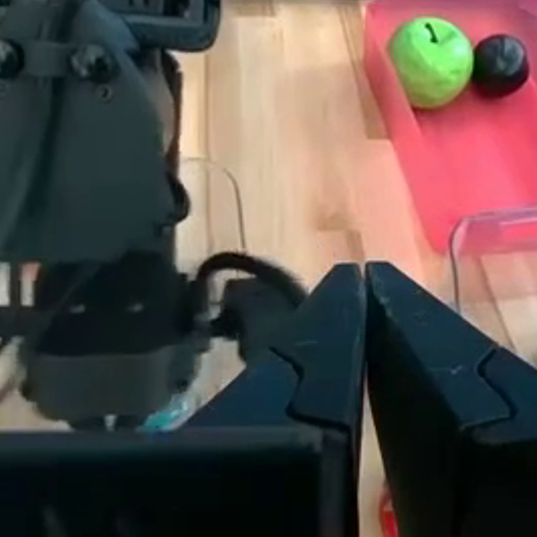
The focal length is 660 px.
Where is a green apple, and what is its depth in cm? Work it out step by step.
Pixel: (431, 51)
Edges: (415, 18), (451, 97)
Size in the image = √((451 - 415)² + (97 - 18)²) = 87 px
Real size ≈ 7.7 cm
Distance = focal length · real size / size in the image = 660 · 7.7 / 87 = 58.4 cm
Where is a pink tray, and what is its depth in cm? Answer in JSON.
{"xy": [533, 150], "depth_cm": 60.6}
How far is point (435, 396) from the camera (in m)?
0.07
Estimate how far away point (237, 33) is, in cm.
66.3
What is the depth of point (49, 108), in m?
0.18
